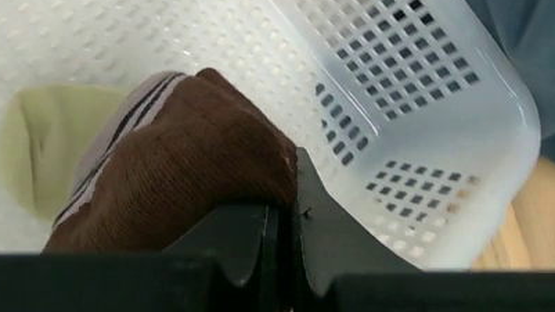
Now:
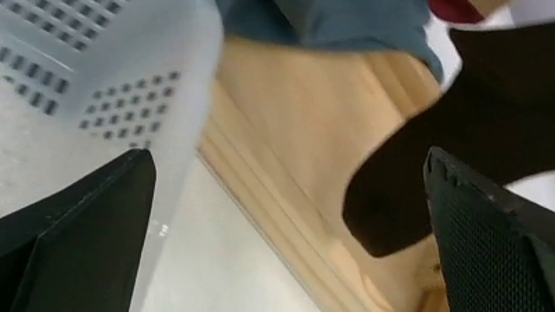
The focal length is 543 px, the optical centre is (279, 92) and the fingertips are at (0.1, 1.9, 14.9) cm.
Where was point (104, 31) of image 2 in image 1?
[419, 110]
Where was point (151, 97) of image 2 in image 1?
[444, 191]
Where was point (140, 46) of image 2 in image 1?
[449, 138]
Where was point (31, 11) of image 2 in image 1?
[362, 71]
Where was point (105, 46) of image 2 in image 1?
[414, 124]
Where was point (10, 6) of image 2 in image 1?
[347, 61]
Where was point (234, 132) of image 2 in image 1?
[506, 252]
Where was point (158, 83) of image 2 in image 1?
[455, 181]
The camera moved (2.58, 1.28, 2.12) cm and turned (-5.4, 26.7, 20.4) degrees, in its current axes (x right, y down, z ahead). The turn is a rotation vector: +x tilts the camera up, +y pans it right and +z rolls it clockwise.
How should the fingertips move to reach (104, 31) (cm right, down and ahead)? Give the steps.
Match in image 1: (419, 110)
Lens distortion: small
With the camera's turn undone = (419, 110) rotated by (5.4, -26.7, -20.4) degrees = (155, 55)
Disparity in x = 155 - 104 = 51 px
Pixels from centre = 155 - 279 = -124 px
Depth = (focal length · move right - pixels from centre · move ahead) / disparity = (543 · 2.58 - (-124) · 2.12) / 51 = (1400.94 - (-262.88)) / 51 = 1663.82 / 51 = 32.6 cm
Right of the camera = (x - centre x) · depth / focal length = (104 - 279) · 32.6 / 543 = -10.5 cm
Down from the camera = (y - centre y) · depth / focal length = (31 - 92) · 32.6 / 543 = -3.7 cm
From the fingertips = (right, down, depth) - fingertips = (-10.5, -3.7, 32.6) - (0.1, 1.9, 14.9) = (-10.6, -5.6, 17.7) cm
Between the fingers? no
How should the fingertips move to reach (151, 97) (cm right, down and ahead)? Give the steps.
Match in image 1: (444, 191)
Lens distortion: small
With the camera's turn undone = (444, 191) rotated by (5.4, -26.7, -20.4) degrees = (204, 120)
Disparity in x = 204 - 151 = 53 px
Pixels from centre = 204 - 279 = -75 px
Depth = (focal length · move right - pixels from centre · move ahead) / disparity = (543 · 2.58 - (-75) · 2.12) / 53 = (1400.94 - (-159)) / 53 = 1559.94 / 53 = 29.4 cm
Right of the camera = (x - centre x) · depth / focal length = (151 - 279) · 29.4 / 543 = -6.9 cm
Down from the camera = (y - centre y) · depth / focal length = (97 - 92) · 29.4 / 543 = 0.3 cm
From the fingertips = (right, down, depth) - fingertips = (-6.9, 0.3, 29.4) - (0.1, 1.9, 14.9) = (-7.0, -1.6, 14.5) cm
Between the fingers? no
